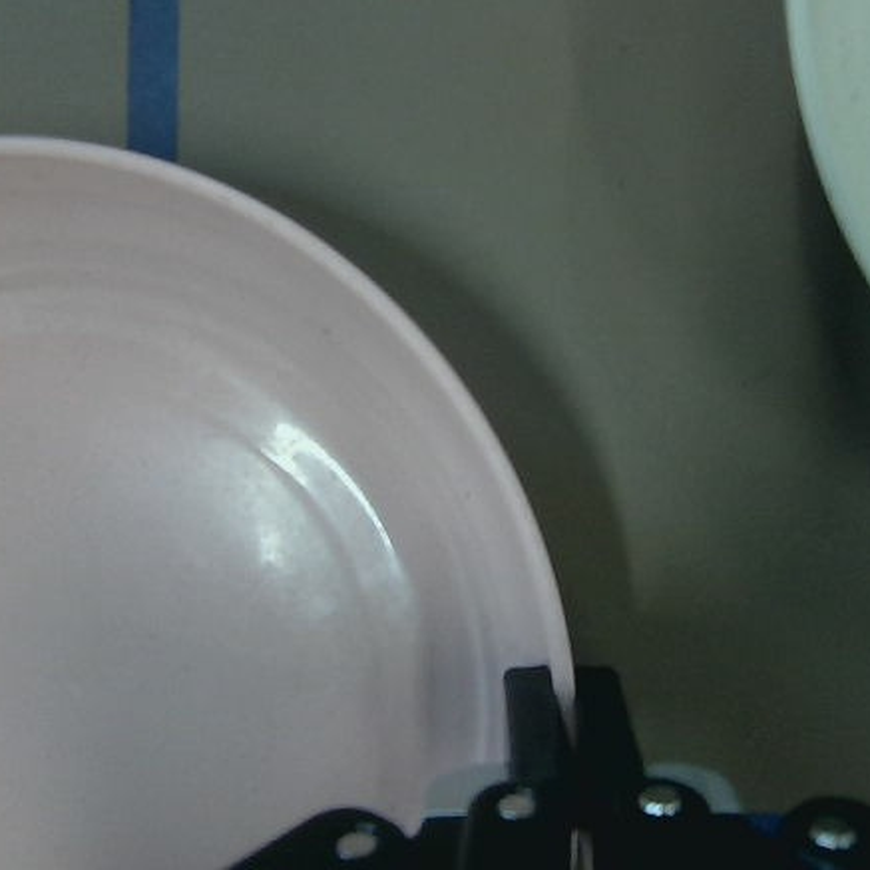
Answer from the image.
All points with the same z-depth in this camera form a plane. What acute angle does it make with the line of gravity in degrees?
82

